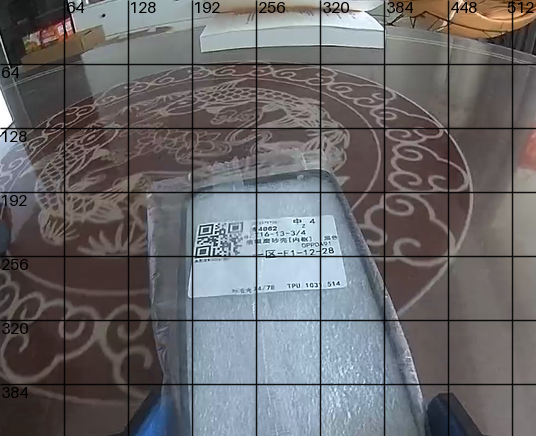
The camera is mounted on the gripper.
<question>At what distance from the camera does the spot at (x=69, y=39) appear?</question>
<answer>238.7 centimeters</answer>
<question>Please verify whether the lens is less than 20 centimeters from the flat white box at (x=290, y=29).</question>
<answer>Nope</answer>
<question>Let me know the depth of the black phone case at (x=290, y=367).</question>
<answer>11.9 centimeters</answer>
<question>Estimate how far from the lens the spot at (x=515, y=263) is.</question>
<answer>16.9 centimeters</answer>
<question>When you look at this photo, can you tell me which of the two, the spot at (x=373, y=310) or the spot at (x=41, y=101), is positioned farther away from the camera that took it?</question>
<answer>The spot at (x=41, y=101)</answer>
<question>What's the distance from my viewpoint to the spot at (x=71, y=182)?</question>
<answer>25.1 centimeters</answer>
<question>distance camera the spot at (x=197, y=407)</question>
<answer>11.1 centimeters</answer>
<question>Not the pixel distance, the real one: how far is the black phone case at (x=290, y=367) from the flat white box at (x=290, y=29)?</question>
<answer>40.4 centimeters</answer>
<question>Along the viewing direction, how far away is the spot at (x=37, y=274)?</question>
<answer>18.7 centimeters</answer>
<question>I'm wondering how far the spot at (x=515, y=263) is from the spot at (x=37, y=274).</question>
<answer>26.5 centimeters</answer>
